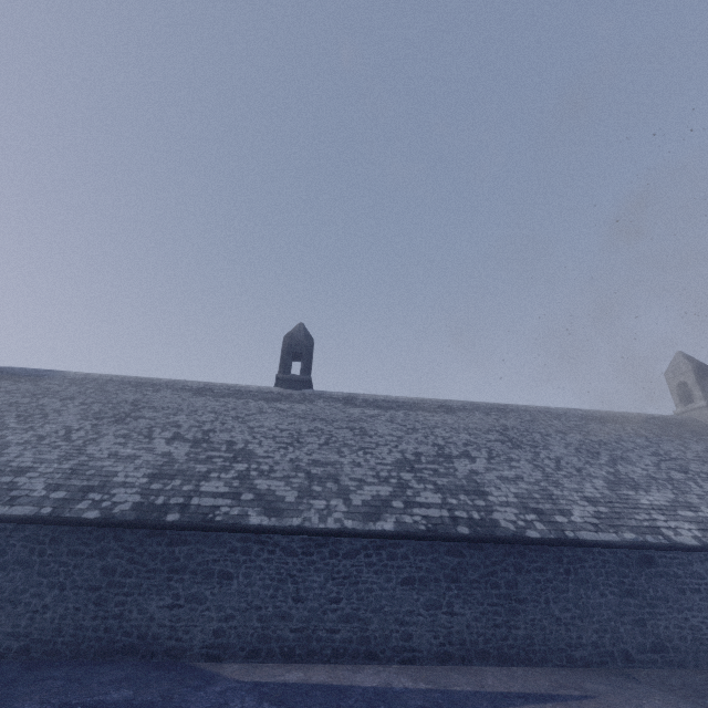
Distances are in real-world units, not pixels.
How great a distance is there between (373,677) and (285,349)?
14.0 metres

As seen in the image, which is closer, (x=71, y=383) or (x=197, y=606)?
(x=197, y=606)

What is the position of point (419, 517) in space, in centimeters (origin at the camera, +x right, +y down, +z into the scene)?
(191, 475, 1030)

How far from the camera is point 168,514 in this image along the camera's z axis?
9414mm

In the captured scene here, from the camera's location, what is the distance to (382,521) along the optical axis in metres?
9.97

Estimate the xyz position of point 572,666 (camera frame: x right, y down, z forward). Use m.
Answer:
(5.52, 7.89, 8.94)

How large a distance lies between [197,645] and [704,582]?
1380 cm

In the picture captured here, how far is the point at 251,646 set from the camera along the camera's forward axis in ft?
27.7

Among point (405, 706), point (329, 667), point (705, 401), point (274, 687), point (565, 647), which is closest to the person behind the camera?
point (405, 706)

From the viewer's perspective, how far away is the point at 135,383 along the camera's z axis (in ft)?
55.9

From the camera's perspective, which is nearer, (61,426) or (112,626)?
(112,626)

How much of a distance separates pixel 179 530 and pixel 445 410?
497 inches

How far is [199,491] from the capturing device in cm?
1037

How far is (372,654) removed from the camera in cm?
862

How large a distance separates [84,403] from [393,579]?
13811 millimetres

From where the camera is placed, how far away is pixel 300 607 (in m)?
8.87

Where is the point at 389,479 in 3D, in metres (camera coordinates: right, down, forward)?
(1.20, 4.20, 11.85)

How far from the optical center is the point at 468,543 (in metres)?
9.91

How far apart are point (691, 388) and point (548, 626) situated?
725 inches

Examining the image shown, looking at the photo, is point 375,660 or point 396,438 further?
point 396,438

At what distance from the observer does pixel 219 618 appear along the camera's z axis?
8602mm

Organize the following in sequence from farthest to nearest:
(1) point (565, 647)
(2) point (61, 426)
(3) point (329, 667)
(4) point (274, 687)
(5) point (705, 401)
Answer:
(5) point (705, 401), (2) point (61, 426), (1) point (565, 647), (3) point (329, 667), (4) point (274, 687)

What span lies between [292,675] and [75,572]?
5.81 m
